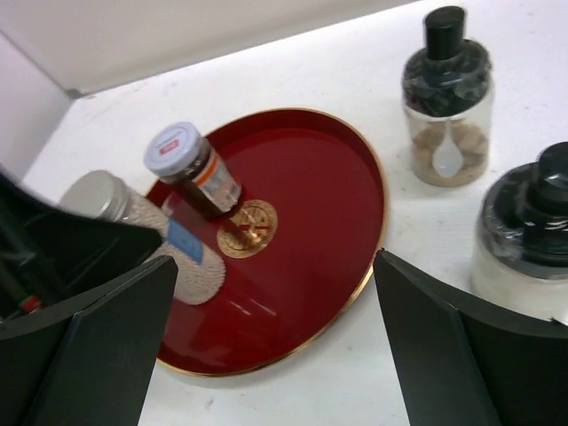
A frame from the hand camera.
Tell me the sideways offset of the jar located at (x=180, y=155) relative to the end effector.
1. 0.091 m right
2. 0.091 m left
2.
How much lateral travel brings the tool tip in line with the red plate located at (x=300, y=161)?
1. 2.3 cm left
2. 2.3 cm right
2.
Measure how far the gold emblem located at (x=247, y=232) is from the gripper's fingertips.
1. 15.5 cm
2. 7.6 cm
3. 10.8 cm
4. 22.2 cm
4.
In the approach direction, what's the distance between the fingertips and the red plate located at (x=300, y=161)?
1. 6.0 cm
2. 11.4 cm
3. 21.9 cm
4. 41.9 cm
3.
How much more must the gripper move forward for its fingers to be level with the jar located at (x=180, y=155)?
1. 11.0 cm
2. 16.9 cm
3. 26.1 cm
2.
